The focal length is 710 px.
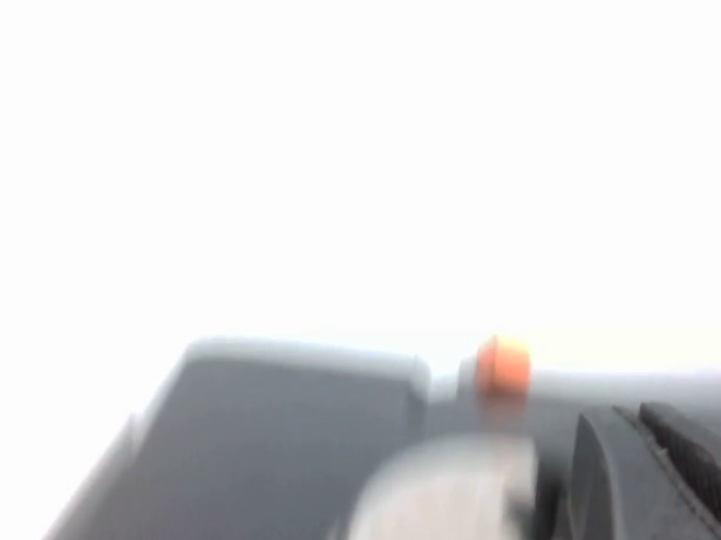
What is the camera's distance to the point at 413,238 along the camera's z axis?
67.4 centimetres

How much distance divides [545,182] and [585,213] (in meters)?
0.05

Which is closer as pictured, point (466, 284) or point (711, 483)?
point (711, 483)

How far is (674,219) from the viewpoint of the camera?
2.245 ft

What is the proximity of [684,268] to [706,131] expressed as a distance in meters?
0.13

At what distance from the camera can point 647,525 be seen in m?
0.08

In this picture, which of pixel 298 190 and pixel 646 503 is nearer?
pixel 646 503

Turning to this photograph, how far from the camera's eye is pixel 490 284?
0.69 meters

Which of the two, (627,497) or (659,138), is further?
(659,138)

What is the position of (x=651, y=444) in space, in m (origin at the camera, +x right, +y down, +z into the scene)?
(0.039, 0.023, 0.096)

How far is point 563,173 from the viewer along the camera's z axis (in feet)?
2.19

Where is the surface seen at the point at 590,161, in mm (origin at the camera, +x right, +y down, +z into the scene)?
(213, -101, 665)

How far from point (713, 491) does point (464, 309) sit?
611 mm

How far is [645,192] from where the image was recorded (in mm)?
676

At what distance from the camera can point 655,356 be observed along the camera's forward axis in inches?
28.35

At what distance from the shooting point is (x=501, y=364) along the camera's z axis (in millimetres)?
690

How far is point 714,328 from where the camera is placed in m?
0.72

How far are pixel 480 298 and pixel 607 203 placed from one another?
0.488 ft

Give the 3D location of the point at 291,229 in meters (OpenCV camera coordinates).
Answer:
(-0.065, -0.039, 0.663)

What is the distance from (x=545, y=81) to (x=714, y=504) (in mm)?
605

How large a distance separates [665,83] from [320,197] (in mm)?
329
